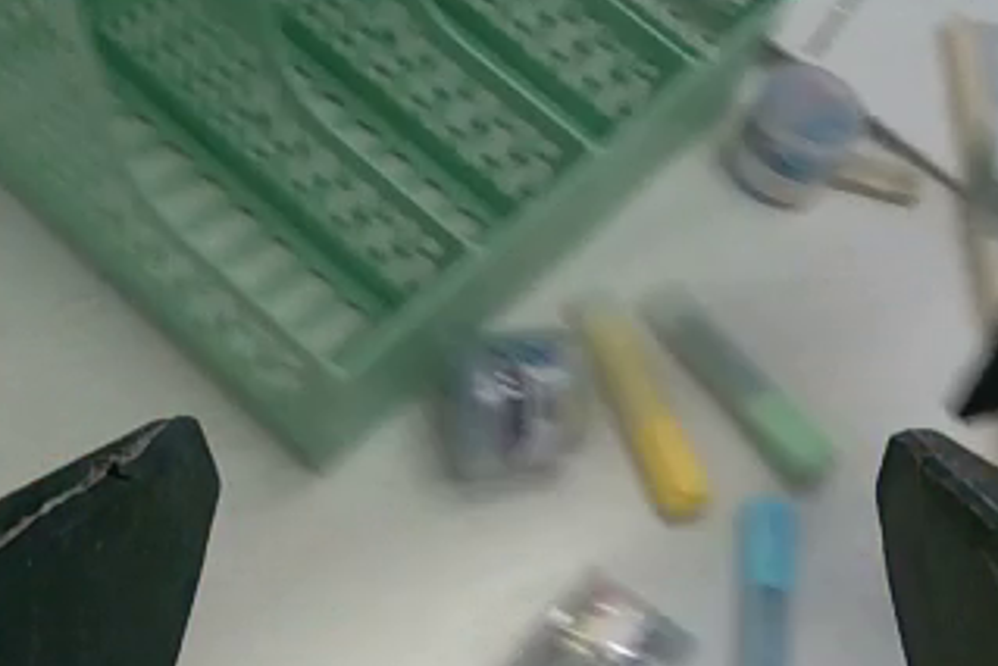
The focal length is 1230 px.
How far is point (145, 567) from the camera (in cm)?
13.2
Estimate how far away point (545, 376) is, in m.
0.509
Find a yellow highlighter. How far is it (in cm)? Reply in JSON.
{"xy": [674, 473], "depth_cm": 54.9}
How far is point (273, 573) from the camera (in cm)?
49.4
